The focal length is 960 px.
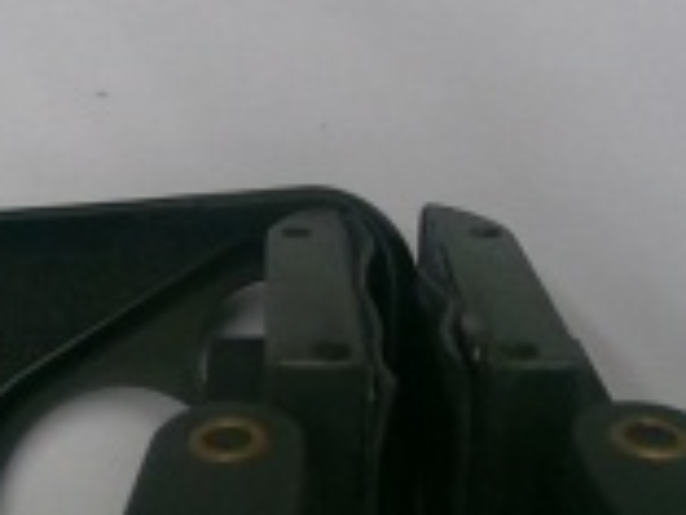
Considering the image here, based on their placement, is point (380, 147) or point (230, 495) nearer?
point (230, 495)

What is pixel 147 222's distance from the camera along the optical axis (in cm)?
9.7

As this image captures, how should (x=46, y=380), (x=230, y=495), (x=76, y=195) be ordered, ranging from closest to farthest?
(x=230, y=495) → (x=46, y=380) → (x=76, y=195)

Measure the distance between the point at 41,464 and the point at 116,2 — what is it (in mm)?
71

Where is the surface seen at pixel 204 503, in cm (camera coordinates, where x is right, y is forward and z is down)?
(-0.9, 5.9, 1.5)

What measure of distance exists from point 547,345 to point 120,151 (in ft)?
0.227

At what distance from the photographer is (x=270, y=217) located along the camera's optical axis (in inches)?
3.99

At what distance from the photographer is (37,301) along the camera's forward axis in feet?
0.303

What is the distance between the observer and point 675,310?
0.125 meters

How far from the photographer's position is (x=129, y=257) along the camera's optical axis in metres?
0.095

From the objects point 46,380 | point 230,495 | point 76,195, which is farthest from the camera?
point 76,195

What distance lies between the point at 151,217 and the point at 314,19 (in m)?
0.050

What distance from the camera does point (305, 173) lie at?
0.126 metres

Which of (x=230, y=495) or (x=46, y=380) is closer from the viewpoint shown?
(x=230, y=495)

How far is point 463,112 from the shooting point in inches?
5.19

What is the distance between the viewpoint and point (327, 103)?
0.130 m

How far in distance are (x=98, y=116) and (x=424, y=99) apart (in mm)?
44

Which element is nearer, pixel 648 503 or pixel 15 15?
pixel 648 503

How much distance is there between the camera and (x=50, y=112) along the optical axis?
12.6 cm

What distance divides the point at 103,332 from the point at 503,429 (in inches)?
1.55

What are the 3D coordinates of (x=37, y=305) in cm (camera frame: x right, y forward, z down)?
(-3.0, 9.2, 0.5)

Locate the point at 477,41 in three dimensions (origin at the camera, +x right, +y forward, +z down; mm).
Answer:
(19, 136, -31)
